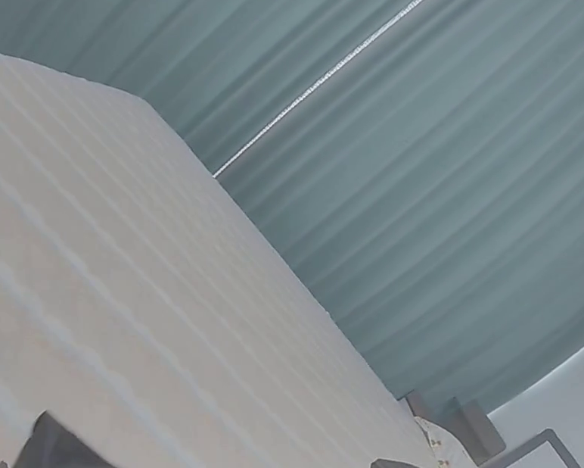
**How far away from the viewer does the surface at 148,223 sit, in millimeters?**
488 mm.

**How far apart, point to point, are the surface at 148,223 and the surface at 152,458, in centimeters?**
32.8 cm.

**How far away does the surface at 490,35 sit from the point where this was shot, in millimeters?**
1430 mm.

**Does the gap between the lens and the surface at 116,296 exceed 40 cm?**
No.

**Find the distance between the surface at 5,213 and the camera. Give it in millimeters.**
253 mm.

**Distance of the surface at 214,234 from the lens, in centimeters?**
71.9 cm.

